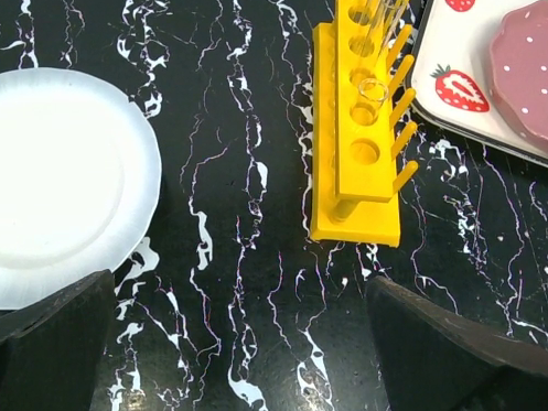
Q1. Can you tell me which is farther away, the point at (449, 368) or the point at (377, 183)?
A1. point at (377, 183)

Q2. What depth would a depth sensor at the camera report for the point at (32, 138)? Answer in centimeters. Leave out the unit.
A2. 36.8

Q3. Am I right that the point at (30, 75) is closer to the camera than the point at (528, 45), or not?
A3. Yes.

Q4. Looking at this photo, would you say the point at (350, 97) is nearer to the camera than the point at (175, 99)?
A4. Yes.

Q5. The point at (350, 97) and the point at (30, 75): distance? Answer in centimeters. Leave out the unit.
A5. 27.2

